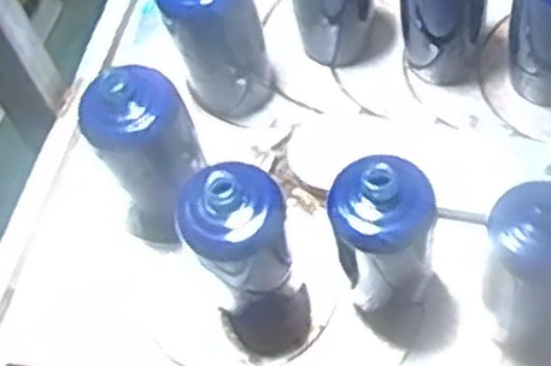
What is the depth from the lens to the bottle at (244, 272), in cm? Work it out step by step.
Edge pixels: (218, 162), (265, 357)
Actual size across the line of sight ~ 15.9 cm
Apparent size = sqrt((265 - 218)**2 + (357 - 162)**2) = 201 px
Focal length ~ 930 px
Distance = focal length * actual size / apparent size = 930 * 15.9 / 201 = 73.6 cm
